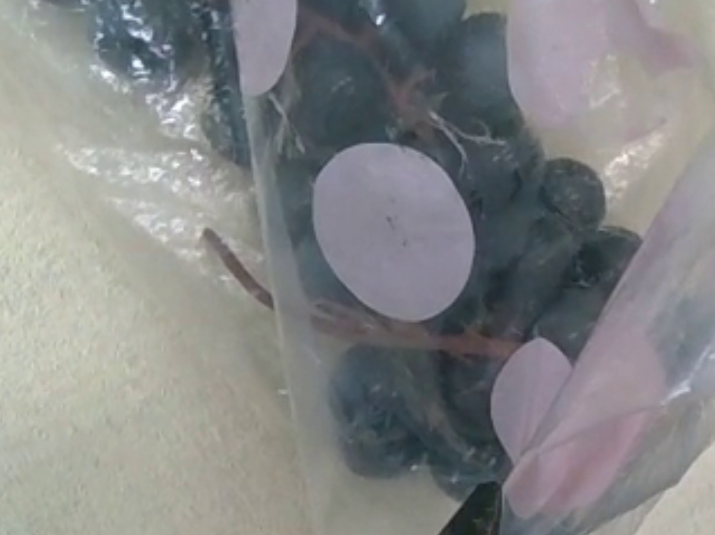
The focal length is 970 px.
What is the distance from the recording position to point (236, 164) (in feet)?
0.63

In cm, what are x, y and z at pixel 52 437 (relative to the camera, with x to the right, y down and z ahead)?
(-5.6, 3.3, 19.7)

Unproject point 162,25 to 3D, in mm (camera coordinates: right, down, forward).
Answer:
(-32, -42, 184)

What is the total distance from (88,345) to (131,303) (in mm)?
11

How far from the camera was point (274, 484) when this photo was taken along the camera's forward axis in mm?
202

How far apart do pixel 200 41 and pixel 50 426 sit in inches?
3.05

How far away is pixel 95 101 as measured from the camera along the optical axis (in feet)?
0.64

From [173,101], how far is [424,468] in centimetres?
8.1

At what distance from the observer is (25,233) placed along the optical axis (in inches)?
7.83

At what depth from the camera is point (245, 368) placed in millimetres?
203

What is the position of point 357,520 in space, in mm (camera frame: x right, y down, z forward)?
(0, 52, 199)

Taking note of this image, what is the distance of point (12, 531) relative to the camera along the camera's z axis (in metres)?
0.19

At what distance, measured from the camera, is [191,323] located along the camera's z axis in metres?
0.20

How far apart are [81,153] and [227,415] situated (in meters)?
0.06

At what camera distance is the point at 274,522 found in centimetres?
20.2

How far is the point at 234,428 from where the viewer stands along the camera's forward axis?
0.20m
